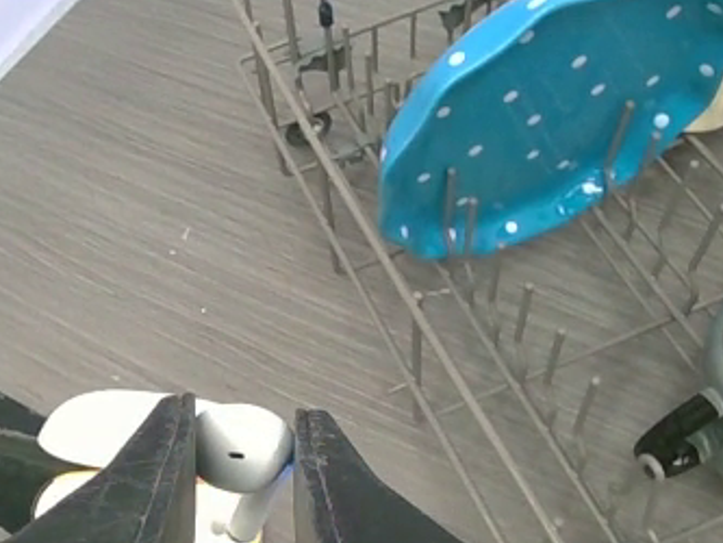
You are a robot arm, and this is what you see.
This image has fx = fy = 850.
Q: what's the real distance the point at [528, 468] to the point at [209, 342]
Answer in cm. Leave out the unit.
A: 21.0
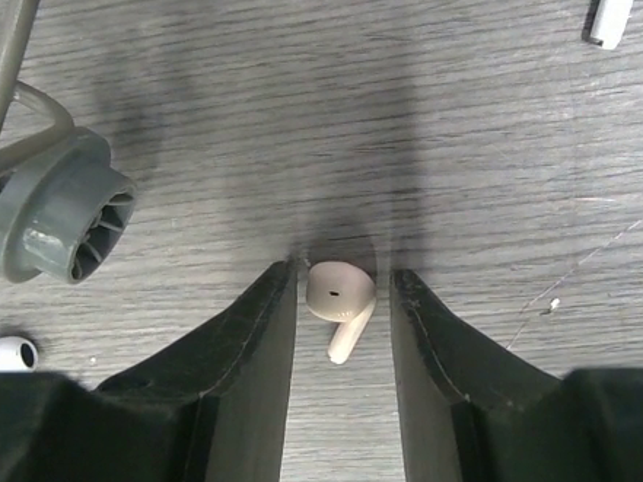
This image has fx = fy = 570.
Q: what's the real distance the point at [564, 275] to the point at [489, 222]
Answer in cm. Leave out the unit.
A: 2.5
